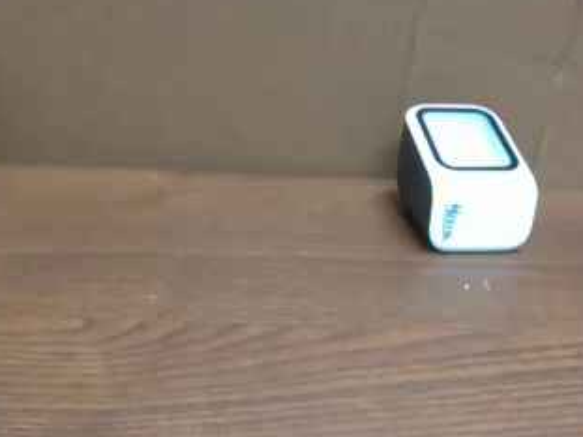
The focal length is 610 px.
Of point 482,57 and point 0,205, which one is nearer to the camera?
point 0,205

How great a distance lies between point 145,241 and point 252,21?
0.23 metres

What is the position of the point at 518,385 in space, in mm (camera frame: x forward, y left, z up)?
(373, -137, -102)

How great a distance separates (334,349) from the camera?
386 millimetres

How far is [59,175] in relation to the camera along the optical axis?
593 millimetres

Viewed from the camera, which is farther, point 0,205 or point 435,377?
point 0,205

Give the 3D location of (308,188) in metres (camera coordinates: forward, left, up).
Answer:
(0.611, -0.015, 0.029)

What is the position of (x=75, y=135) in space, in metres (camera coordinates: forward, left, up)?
(0.618, 0.223, 0.084)

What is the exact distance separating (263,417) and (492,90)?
1.405 feet

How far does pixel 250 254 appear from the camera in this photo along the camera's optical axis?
485 millimetres

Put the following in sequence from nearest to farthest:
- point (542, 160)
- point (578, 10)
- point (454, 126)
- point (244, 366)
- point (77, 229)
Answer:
point (244, 366), point (77, 229), point (454, 126), point (578, 10), point (542, 160)

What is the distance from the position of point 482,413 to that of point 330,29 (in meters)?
0.38

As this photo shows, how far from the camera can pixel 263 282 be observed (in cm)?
44.9

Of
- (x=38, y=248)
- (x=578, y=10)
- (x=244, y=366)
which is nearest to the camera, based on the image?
(x=244, y=366)

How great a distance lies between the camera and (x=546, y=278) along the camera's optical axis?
1.607ft

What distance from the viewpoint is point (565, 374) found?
38.6cm

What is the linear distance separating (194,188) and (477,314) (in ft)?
0.95

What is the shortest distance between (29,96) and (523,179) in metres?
0.47

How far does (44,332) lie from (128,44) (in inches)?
12.46

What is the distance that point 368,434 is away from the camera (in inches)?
12.78

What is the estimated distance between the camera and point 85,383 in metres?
0.34

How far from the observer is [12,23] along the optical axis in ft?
1.86

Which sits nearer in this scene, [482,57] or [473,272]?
[473,272]
